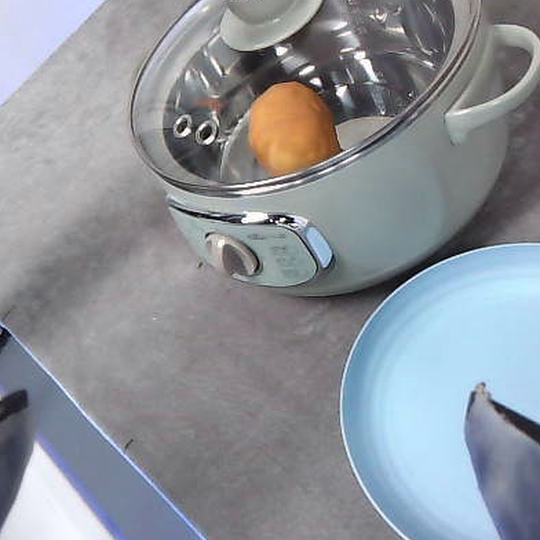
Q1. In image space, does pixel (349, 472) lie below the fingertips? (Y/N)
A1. Y

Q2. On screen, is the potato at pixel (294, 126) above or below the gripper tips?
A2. above

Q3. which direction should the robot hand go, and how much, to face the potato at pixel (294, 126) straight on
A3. right by 1.1 in / up by 0.9 in

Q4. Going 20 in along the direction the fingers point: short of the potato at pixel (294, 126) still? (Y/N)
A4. N

